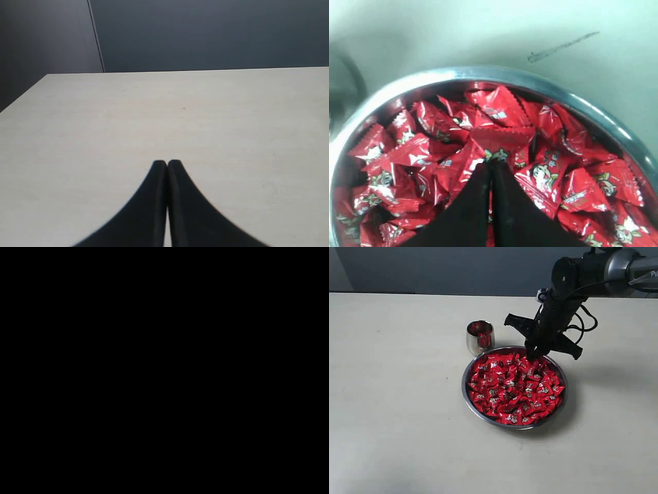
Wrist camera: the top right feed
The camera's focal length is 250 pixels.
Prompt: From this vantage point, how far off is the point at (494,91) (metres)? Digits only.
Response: 0.146

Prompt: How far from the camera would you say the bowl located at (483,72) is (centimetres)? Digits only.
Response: 13.0

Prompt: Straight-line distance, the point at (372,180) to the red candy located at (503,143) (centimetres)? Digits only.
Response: 9.4

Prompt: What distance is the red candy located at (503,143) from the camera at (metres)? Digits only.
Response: 0.143

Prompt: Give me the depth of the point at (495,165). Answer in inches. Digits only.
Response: 4.3

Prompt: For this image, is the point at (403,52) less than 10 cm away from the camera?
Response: nope

